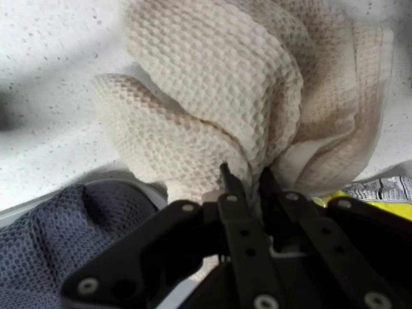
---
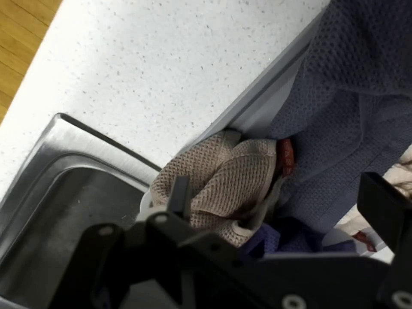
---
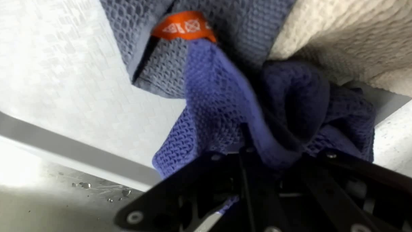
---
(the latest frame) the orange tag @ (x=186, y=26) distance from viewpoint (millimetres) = 129
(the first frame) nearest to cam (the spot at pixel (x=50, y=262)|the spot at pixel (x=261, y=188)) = spot at pixel (x=261, y=188)
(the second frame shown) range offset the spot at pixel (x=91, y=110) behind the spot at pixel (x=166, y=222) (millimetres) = 235
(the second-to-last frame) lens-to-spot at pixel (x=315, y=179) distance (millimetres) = 359
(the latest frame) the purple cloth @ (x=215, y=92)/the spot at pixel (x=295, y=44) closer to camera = spot at pixel (x=295, y=44)
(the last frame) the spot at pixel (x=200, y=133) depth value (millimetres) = 147
